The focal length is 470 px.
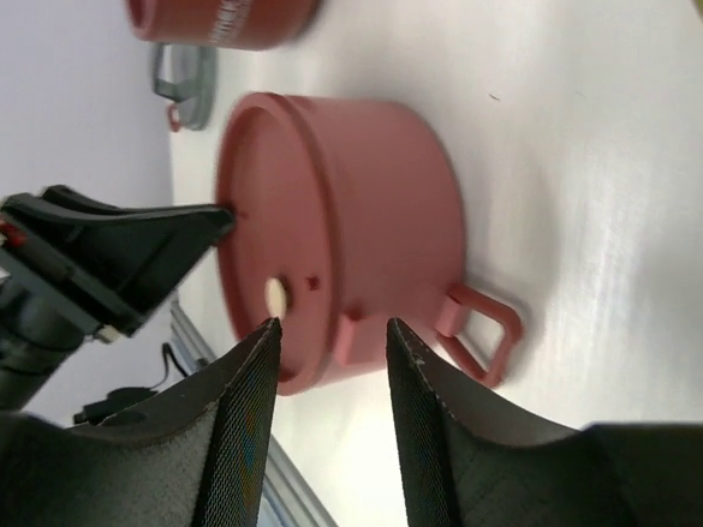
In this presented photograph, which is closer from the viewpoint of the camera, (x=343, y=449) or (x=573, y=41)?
(x=573, y=41)

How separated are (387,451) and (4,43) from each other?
716 mm

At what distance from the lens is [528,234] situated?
0.589ft

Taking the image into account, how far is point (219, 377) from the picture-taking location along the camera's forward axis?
0.094 metres

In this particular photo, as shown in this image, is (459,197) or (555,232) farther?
(459,197)

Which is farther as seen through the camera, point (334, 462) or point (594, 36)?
point (334, 462)

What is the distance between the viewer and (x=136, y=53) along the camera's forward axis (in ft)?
2.290

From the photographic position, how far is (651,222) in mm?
141

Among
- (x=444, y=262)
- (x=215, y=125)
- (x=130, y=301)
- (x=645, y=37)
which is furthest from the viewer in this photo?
(x=215, y=125)

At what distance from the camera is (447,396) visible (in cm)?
8.7

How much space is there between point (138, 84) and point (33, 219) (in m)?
0.538

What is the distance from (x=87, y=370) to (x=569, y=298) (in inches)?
32.18

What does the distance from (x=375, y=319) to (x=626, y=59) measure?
0.121 metres

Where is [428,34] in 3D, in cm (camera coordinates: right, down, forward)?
(3.5, -10.4, 21.3)

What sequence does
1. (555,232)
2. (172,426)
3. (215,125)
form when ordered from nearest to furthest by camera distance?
1. (172,426)
2. (555,232)
3. (215,125)

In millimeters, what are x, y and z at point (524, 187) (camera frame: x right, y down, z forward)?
(65, -29, 179)

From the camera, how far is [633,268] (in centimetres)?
14.8

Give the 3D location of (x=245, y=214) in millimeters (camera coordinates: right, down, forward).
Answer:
(-60, -28, 265)

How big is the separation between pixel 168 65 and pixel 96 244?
0.382 meters

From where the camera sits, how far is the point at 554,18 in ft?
0.527

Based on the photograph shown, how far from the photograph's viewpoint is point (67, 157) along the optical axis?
68.4cm

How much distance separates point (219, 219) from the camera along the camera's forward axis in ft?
0.908

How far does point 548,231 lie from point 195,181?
1.676ft
